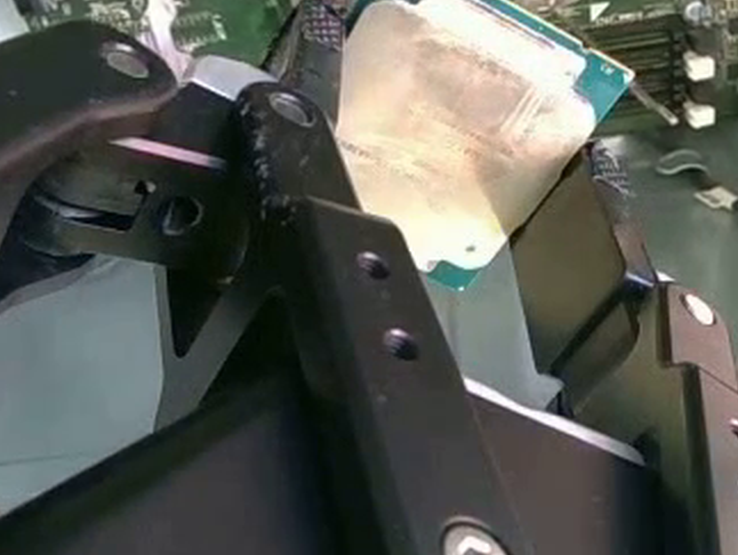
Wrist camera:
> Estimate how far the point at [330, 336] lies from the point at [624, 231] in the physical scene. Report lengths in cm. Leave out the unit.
6.9
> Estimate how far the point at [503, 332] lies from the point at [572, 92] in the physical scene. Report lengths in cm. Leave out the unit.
14.8
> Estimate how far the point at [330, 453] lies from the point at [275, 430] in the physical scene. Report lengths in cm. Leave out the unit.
0.5
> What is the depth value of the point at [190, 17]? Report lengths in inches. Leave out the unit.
12.2
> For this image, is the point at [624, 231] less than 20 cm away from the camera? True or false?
true
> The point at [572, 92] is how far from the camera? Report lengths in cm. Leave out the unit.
13.9
